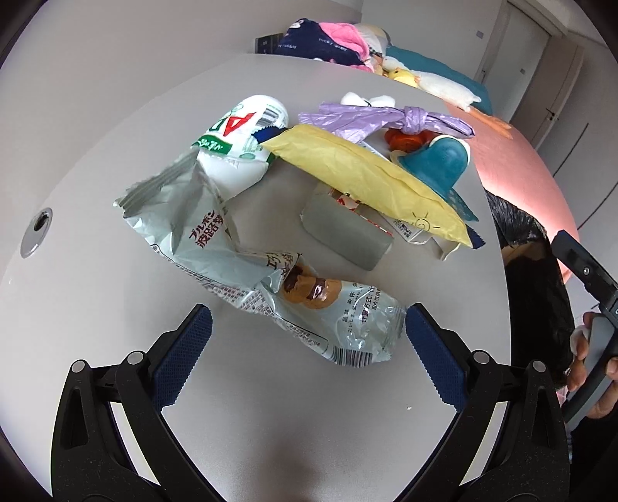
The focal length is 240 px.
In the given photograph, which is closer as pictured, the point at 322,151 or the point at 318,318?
the point at 318,318

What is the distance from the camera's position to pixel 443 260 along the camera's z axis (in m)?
0.158

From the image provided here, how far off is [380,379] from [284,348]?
5.6 centimetres

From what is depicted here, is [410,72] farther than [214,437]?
Yes

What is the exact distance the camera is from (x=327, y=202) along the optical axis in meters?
0.133

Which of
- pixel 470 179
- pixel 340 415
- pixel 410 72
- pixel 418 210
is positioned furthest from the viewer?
pixel 410 72

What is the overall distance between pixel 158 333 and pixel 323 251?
114mm

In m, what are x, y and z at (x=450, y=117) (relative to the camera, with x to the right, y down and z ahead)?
(0.125, -0.113, 0.160)

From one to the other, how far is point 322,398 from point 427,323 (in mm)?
64

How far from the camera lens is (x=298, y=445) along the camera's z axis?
3.43 inches

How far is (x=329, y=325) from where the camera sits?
10.5 cm

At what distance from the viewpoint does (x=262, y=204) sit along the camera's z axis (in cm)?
16.7

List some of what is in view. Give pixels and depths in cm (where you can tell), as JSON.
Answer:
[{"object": "yellow wrapper", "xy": [367, 174], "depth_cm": 12.6}, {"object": "grey packet", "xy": [344, 232], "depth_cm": 13.4}, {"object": "knotted purple bag", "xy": [386, 118], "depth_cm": 16.5}, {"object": "grey desk", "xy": [97, 309]}, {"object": "white bottle", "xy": [240, 143], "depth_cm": 16.0}, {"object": "silver cookie wrapper", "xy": [278, 286]}]

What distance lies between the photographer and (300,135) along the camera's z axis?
126 mm

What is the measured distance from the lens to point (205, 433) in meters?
0.082

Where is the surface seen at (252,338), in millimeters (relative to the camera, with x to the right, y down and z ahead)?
(-30, 49, 116)

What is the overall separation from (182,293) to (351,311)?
0.097 metres

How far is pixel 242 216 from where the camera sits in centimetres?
15.9
